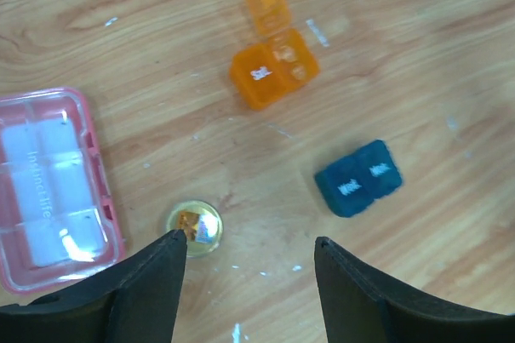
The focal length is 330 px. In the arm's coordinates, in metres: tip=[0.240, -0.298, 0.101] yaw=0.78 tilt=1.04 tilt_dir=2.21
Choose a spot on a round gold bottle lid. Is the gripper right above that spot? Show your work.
Round gold bottle lid: at (194, 216)
Spot straight below the gripper: (219, 244)
Offset right in the picture ≈ -0.018 m
Offset up in the picture ≈ 0.017 m
Picture right, in the arm's axes = (cos(yaw), sin(yaw)) = (cos(0.78), sin(0.78)) = (0.711, 0.703)
Picture up, in the arm's axes = (-sin(yaw), cos(yaw)) = (-0.703, 0.711)
Move = offset right × picture right + offset up × picture up = -0.018 × (0.711, 0.703) + 0.017 × (-0.703, 0.711) = (-0.025, -0.001) m
Goal = tip + move = (0.240, -0.298) + (-0.025, -0.001) = (0.215, -0.299) m
Distance to move = √((-0.025)² + (-0.001)²) = 0.025 m
Lined up (within 0.02 m)? 0.025 ≥ 0.02, so no
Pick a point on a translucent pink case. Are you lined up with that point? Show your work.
Translucent pink case: at (37, 165)
Spot straight below the gripper: (219, 244)
Offset right in the picture ≈ -0.115 m
Offset up in the picture ≈ 0.044 m
Picture right, in the arm's axes = (cos(yaw), sin(yaw)) = (cos(0.78), sin(0.78)) = (0.711, 0.703)
Picture up, in the arm's axes = (-sin(yaw), cos(yaw)) = (-0.703, 0.711)
Move = offset right × picture right + offset up × picture up = -0.115 × (0.711, 0.703) + 0.044 × (-0.703, 0.711) = (-0.113, -0.050) m
Goal = tip + move = (0.240, -0.298) + (-0.113, -0.050) = (0.127, -0.348) m
Distance to move = √((-0.113)² + (-0.050)²) = 0.124 m
Lined up (within 0.02 m)? 0.124 ≥ 0.02, so no
